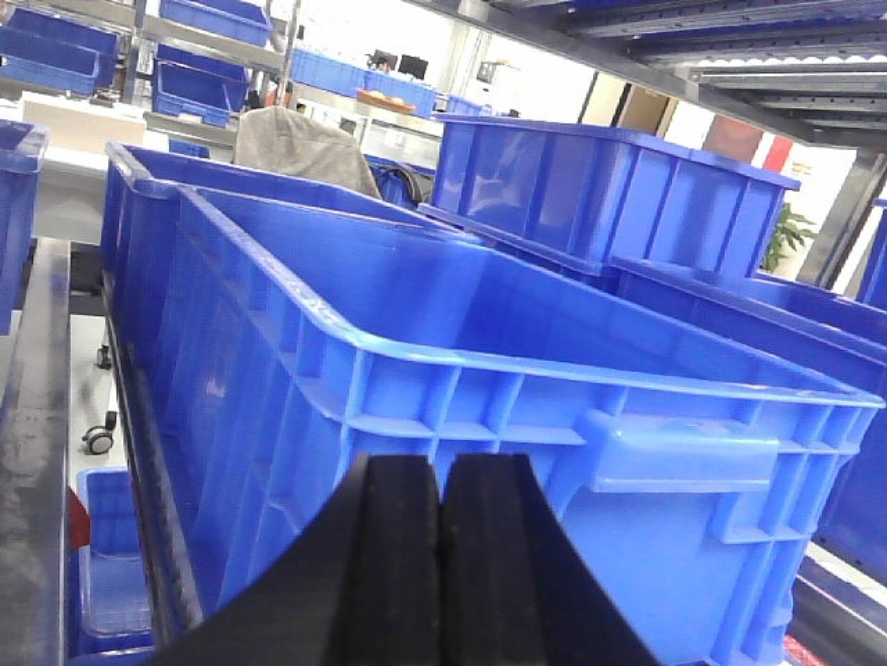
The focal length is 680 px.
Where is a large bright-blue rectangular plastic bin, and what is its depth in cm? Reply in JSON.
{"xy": [577, 194], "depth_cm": 85.2}
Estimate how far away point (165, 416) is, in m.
0.480
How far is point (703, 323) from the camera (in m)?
0.681
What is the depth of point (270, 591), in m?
0.078
